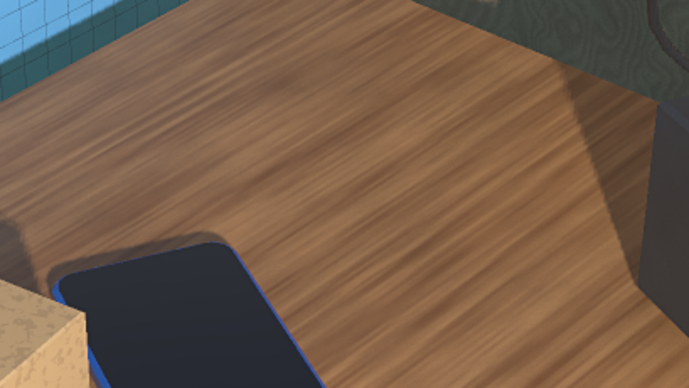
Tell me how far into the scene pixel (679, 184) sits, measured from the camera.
Around 771 millimeters.
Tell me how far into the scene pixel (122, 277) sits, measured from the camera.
Around 804 millimeters.
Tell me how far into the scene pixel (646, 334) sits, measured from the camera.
Around 795 millimeters.
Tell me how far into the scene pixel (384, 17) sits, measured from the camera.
Around 977 millimeters.
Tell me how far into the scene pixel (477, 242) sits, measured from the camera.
Around 839 millimeters.
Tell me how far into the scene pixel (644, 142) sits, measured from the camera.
Around 897 millimeters.
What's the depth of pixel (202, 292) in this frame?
Around 797 millimeters.
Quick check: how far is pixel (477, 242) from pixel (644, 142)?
Around 97 millimeters.
